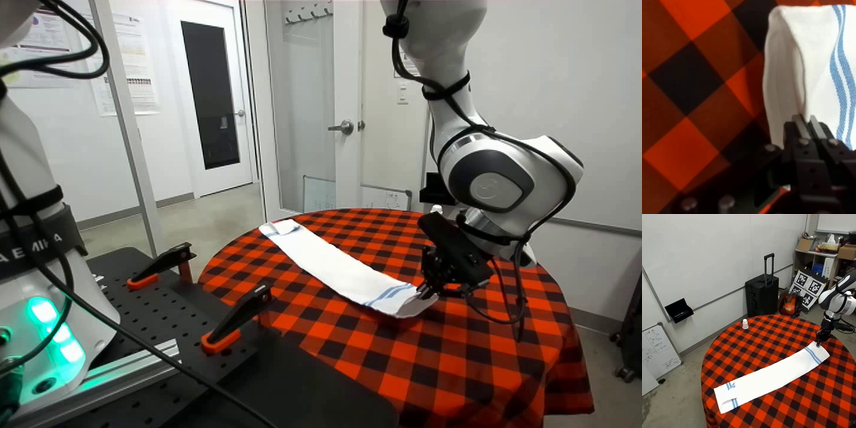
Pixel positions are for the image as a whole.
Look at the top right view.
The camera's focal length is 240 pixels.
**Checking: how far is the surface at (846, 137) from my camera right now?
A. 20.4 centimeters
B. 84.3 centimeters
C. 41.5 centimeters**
A

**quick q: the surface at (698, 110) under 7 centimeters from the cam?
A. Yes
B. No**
B

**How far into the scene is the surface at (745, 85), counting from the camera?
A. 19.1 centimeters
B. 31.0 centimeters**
A

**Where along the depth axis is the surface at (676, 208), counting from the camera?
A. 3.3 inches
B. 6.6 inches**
A

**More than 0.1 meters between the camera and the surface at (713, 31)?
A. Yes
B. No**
A

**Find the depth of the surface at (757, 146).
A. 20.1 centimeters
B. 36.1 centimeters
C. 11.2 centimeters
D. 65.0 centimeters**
A

